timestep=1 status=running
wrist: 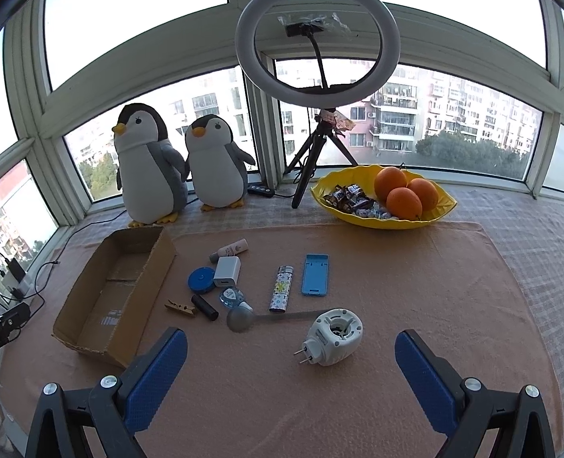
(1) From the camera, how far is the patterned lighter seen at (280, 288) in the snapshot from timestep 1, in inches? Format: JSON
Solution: {"result_in": 13.9}
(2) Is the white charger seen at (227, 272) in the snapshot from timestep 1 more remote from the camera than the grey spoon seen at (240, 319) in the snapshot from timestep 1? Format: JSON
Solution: {"result": true}
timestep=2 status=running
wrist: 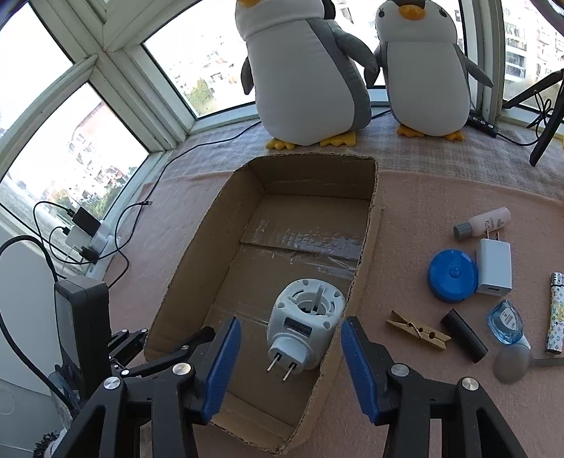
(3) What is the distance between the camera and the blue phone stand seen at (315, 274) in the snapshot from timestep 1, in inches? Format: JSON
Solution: {"result_in": 14.8}
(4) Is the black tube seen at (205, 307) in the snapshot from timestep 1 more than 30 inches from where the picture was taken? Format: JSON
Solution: {"result": false}
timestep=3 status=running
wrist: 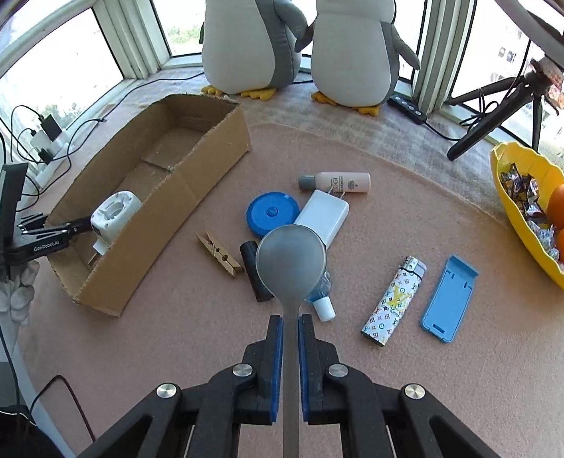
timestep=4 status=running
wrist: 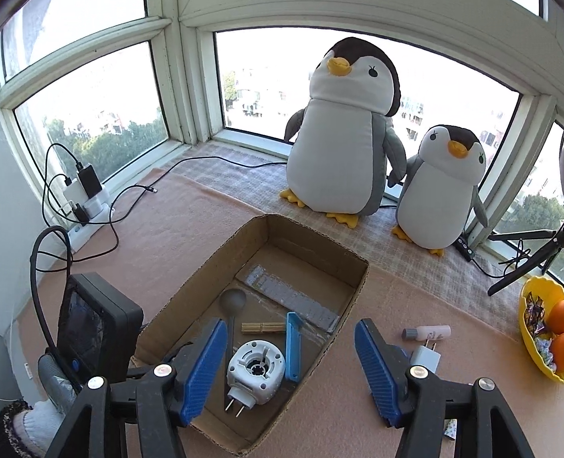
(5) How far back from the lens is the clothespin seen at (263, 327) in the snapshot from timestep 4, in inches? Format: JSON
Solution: {"result_in": 11.1}
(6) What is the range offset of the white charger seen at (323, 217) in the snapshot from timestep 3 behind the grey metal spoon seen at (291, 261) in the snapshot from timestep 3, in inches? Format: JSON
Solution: {"result_in": 3.5}
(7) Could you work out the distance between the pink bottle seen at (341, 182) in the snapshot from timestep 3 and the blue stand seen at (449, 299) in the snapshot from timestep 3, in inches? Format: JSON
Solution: {"result_in": 5.9}
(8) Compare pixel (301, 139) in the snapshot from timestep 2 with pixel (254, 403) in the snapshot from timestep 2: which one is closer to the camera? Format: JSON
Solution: {"result": "pixel (254, 403) in the snapshot from timestep 2"}
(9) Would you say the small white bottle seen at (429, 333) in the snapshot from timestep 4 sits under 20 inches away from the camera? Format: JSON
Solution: {"result": true}
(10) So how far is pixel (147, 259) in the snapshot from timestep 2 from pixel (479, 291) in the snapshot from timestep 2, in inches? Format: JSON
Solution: {"result_in": 18.3}
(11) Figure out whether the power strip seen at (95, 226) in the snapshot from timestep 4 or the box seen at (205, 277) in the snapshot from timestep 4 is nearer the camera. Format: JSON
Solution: {"result": "box"}
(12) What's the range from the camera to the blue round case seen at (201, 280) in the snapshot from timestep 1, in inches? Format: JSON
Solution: {"result_in": 14.9}
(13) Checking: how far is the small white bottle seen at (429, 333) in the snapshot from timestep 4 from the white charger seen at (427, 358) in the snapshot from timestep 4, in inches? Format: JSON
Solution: {"result_in": 1.5}
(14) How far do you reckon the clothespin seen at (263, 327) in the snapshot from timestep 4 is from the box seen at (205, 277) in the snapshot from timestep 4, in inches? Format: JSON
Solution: {"result_in": 3.8}
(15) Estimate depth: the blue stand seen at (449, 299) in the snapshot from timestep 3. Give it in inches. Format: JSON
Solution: {"result_in": 6.9}
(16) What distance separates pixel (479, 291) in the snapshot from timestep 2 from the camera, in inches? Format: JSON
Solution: {"result_in": 6.4}
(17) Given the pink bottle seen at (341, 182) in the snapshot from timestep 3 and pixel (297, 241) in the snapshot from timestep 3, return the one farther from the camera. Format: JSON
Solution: {"result": "pink bottle seen at (341, 182) in the snapshot from timestep 3"}
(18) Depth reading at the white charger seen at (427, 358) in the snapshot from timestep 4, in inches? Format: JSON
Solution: {"result_in": 9.2}
